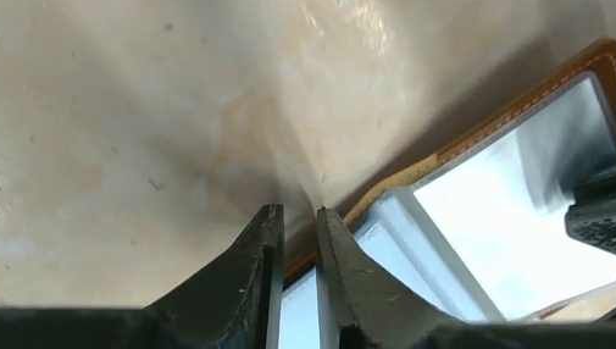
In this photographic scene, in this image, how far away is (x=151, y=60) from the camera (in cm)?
11.9

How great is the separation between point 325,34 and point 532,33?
0.214 feet

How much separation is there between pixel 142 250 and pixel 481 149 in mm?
102

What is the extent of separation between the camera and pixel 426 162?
0.521 feet

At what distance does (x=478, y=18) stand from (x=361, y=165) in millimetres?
52

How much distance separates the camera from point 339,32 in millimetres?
132

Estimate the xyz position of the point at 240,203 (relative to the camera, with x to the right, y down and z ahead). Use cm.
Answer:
(-1.9, 0.8, 14.6)

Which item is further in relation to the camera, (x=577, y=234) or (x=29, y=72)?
(x=577, y=234)

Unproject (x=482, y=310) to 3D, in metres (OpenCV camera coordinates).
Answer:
(0.061, 0.048, 0.189)

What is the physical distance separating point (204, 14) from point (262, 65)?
1.9cm

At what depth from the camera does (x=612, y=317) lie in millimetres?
253

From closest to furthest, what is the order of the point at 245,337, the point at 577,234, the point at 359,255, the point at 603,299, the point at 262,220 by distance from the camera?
the point at 245,337 < the point at 359,255 < the point at 262,220 < the point at 577,234 < the point at 603,299

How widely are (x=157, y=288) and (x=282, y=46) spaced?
7.7 cm

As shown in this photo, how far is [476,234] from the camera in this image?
175 mm

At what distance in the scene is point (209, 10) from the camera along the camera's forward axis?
118mm

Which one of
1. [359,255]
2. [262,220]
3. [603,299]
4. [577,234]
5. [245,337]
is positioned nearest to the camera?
[245,337]

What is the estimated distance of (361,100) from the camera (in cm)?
14.4

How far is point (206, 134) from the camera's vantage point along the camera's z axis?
5.22 inches

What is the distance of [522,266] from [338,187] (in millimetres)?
80

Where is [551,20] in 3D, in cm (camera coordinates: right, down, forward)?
(7.1, -4.5, 15.3)

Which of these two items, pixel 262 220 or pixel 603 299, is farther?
pixel 603 299

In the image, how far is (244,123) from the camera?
0.135m
